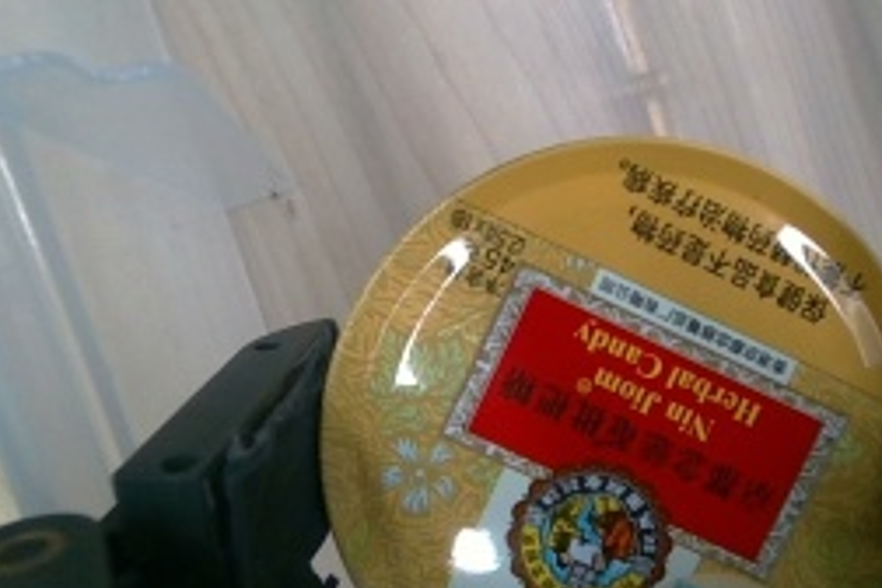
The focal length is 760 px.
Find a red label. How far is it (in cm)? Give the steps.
Location: (600, 397)
Edge pixels: (503, 359), (789, 491)
Size in pixels = √((789 - 503)² + (491 - 359)²) = 315 px
Real size ≈ 3.4 cm
Distance from the camera = focal length × real size / size in pixels = 760 × 3.4 / 315 = 8.2 cm
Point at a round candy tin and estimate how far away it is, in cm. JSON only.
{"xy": [628, 456], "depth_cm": 8.1}
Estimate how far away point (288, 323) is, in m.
0.17
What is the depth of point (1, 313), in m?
0.16
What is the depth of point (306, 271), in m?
0.17
